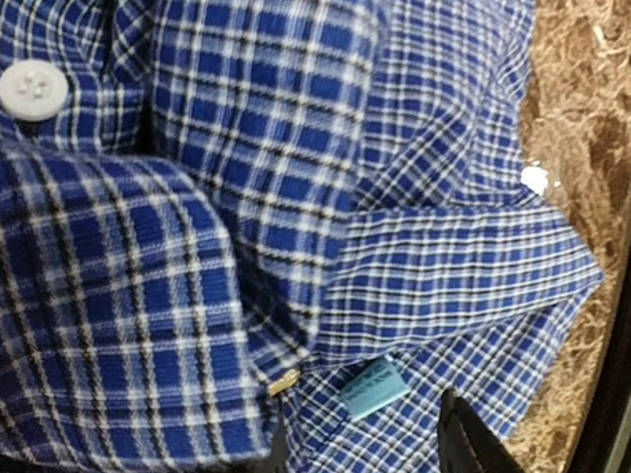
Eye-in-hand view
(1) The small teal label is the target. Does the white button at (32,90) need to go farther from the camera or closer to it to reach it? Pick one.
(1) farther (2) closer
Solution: (1)
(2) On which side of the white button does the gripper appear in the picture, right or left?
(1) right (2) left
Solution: (1)
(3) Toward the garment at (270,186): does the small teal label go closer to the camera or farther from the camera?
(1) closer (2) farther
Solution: (1)
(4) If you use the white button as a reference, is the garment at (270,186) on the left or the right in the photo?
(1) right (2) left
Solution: (1)
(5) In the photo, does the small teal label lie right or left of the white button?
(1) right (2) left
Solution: (1)
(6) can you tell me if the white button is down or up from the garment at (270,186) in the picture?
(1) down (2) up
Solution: (2)
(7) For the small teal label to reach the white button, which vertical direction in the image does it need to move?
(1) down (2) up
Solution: (2)
